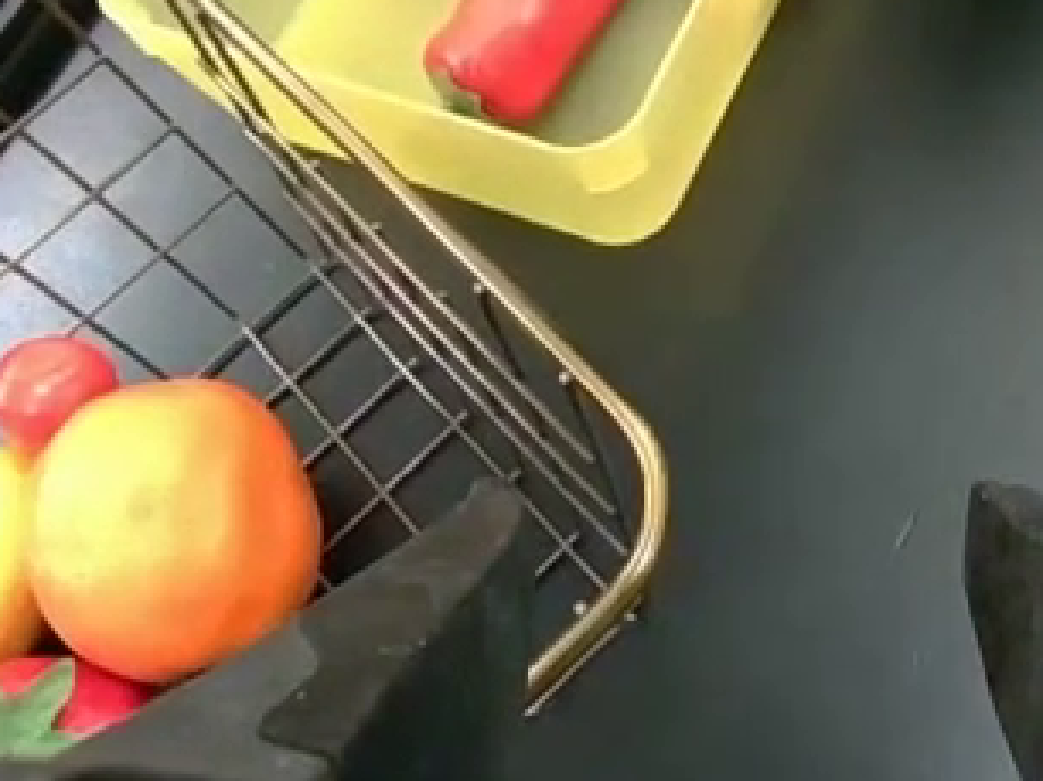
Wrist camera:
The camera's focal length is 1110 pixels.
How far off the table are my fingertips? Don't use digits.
Eighteen centimetres.
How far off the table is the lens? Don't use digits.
Twenty-nine centimetres.
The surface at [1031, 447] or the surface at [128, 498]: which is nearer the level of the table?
The surface at [1031, 447].
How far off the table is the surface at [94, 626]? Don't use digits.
Six centimetres.
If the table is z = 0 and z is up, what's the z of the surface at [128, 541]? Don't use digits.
Seven centimetres.
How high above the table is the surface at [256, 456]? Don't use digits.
Five centimetres.
